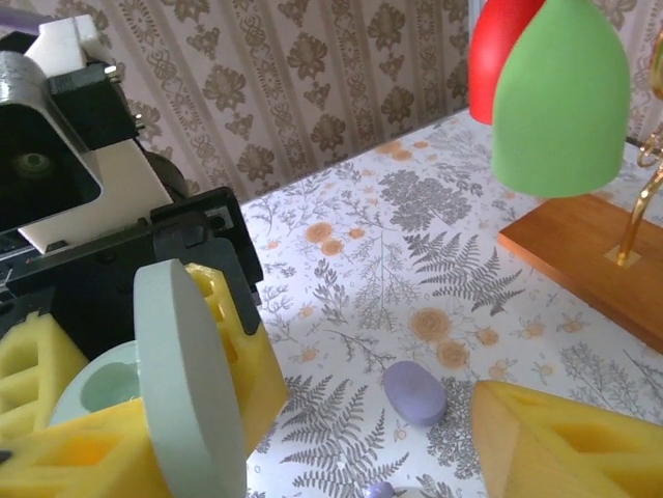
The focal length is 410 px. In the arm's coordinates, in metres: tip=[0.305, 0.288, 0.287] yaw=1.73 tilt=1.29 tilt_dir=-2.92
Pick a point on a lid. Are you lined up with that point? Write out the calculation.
Lid: at (186, 384)
Where the gripper would land if it went straight down: below the image
Gap right in the image ≈ -0.021 m
Gap up in the image ≈ -0.009 m, ignoring height (the point only appears above the landing spot because of the viewpoint)
Image right, in the arm's axes = (cos(yaw), sin(yaw)) = (cos(1.73), sin(1.73)) = (-0.159, 0.987)
Image up, in the arm's axes = (-sin(yaw), cos(yaw)) = (-0.987, -0.159)
Move = gap right * image right + gap up * image up = -0.021 * (-0.159, 0.987) + (-0.009) * (-0.987, -0.159) = (0.012, -0.019) m
Target = tip + move = (0.305, 0.288) + (0.012, -0.019) = (0.317, 0.269) m
Distance to move = sqrt(0.012^2 + (-0.019)^2) = 0.022 m
Lined up (within 0.02 m)? 0.022 >= 0.02, so no
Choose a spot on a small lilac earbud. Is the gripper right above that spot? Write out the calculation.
Small lilac earbud: at (414, 391)
Where the gripper would land if it went straight down: below the image
Gap right in the image ≈ 0.017 m
Gap up in the image ≈ 0.130 m
Image right, in the arm's axes = (cos(yaw), sin(yaw)) = (cos(1.73), sin(1.73)) = (-0.159, 0.987)
Image up, in the arm's axes = (-sin(yaw), cos(yaw)) = (-0.987, -0.159)
Move = gap right * image right + gap up * image up = 0.017 * (-0.159, 0.987) + 0.130 * (-0.987, -0.159) = (-0.131, -0.004) m
Target = tip + move = (0.305, 0.288) + (-0.131, -0.004) = (0.174, 0.284) m
Distance to move = sqrt((-0.131)^2 + (-0.004)^2) = 0.131 m
Lined up (within 0.02 m)? 0.131 >= 0.02, so no
